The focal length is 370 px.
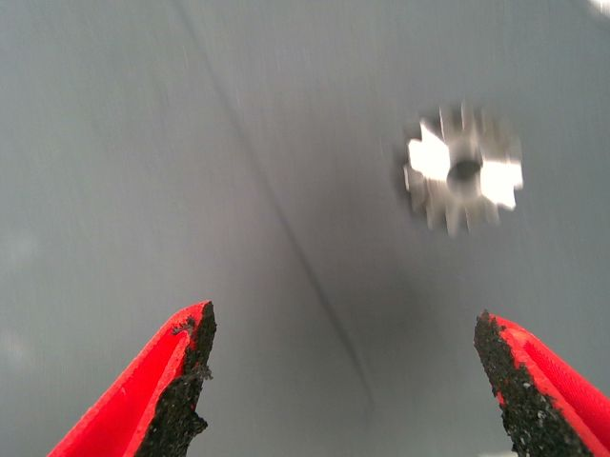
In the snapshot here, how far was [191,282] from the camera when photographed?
0.20 m

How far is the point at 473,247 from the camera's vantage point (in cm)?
19.8

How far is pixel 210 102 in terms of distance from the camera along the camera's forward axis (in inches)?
6.97

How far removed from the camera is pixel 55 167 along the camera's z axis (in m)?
0.19

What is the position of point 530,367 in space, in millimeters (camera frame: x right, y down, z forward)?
(45, 27, 75)

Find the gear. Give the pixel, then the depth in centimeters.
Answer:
(465, 168), 18.6 centimeters

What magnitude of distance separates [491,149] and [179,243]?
166mm

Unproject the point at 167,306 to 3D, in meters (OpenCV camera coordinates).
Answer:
(-0.080, 0.040, 0.205)

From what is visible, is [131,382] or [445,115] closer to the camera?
[131,382]

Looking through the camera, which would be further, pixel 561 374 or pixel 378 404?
pixel 378 404

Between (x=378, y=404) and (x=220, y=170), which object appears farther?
(x=378, y=404)

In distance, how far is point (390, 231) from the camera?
0.20 metres

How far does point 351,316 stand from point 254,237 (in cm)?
6.9

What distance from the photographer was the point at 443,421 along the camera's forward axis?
0.22 metres

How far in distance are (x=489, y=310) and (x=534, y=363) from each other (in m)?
0.14

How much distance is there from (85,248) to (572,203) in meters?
0.26

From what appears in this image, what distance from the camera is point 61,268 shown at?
0.655 feet

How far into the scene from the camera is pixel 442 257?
19.9cm
